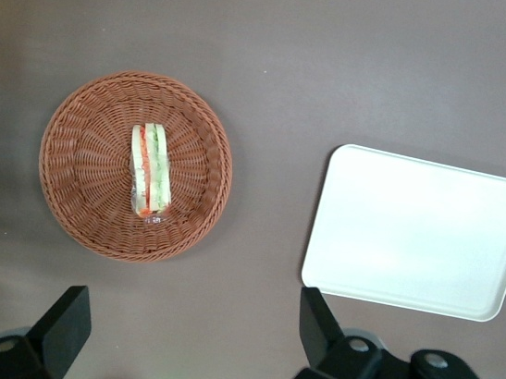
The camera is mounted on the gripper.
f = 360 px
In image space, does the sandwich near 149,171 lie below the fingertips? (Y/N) N.
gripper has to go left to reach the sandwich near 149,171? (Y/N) Y.
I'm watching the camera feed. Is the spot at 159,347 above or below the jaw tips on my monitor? Below.
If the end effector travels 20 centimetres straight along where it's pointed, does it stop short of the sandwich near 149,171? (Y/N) Y.
